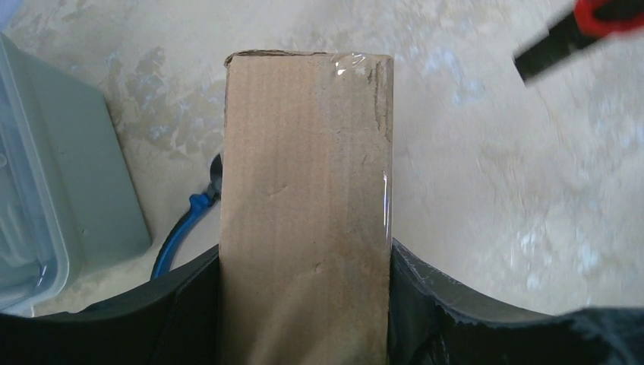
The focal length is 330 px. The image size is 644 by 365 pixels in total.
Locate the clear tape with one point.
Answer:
(353, 64)

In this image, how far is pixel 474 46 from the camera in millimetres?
282

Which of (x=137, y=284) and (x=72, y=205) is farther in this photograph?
(x=137, y=284)

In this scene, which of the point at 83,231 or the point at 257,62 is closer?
the point at 257,62

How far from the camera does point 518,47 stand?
0.28 m

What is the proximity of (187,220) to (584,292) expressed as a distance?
1.136 ft

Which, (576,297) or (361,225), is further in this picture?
(576,297)

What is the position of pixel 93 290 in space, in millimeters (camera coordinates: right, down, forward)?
(-249, 112, 343)

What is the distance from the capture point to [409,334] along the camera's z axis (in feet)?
0.31

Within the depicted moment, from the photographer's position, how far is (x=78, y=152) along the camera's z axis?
0.27 m

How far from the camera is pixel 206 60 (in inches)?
12.93

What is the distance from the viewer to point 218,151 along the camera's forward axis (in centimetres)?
32.2

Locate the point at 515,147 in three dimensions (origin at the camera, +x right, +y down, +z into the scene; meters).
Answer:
(0.159, -0.032, 0.273)

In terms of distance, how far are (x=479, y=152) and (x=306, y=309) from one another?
22.8 centimetres

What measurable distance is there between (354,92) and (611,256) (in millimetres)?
275

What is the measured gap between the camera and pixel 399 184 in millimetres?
289

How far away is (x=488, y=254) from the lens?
27.4cm

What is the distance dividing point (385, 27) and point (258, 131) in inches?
9.13
